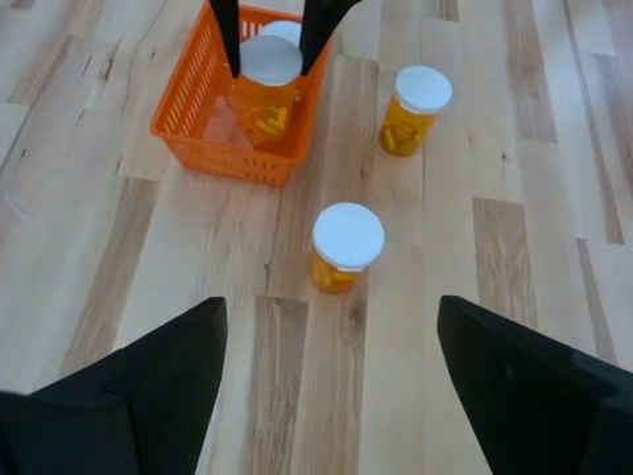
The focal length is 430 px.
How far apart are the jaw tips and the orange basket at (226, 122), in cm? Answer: 30.8 centimetres
